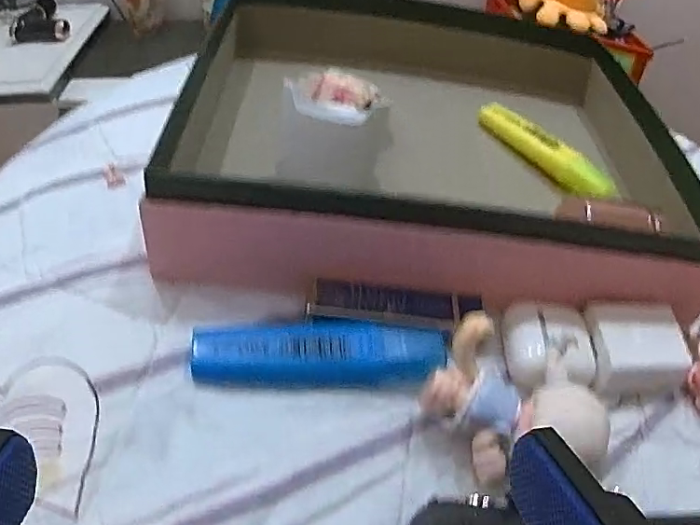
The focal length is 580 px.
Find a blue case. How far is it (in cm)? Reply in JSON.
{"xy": [258, 354], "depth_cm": 22.2}
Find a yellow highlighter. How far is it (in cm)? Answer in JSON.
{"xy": [522, 135], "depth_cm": 33.1}
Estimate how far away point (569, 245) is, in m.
0.224
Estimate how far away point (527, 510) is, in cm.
9.7
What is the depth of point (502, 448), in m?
0.193
